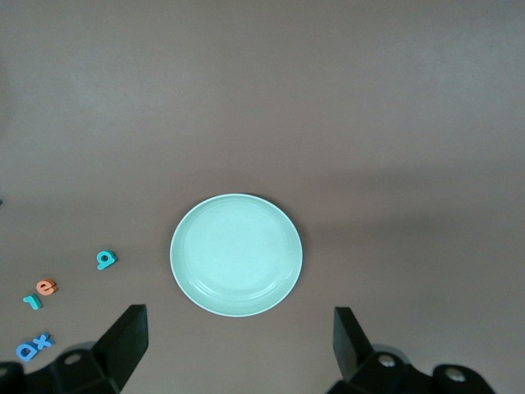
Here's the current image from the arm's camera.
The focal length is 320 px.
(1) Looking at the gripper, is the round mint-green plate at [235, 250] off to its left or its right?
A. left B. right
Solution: A.
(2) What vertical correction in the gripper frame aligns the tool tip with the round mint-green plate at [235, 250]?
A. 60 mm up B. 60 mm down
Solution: B.
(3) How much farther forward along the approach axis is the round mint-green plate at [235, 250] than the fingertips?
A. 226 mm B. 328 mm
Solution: B.
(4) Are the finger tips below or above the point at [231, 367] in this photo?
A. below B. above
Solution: B.
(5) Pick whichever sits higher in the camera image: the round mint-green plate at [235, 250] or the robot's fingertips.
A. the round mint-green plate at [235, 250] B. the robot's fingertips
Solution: A.
